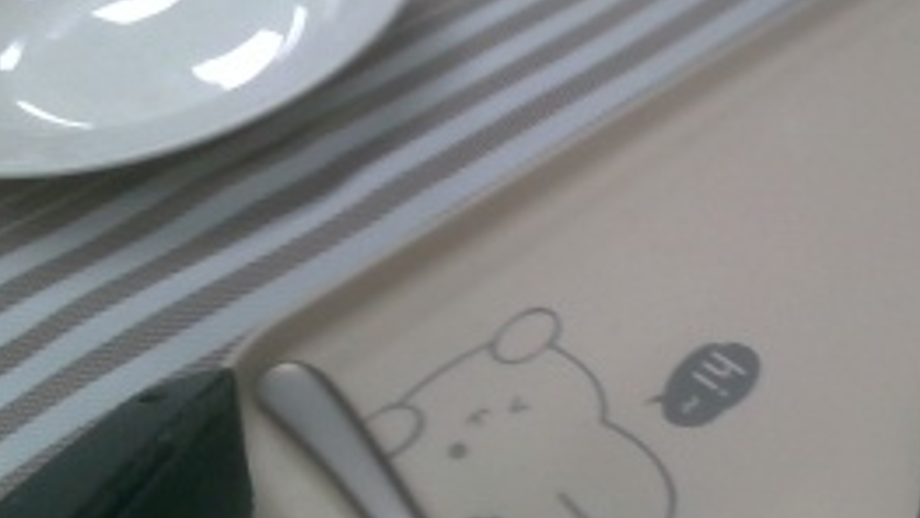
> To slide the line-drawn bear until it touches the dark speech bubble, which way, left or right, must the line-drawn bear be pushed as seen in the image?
right
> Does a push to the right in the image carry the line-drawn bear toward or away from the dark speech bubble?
toward
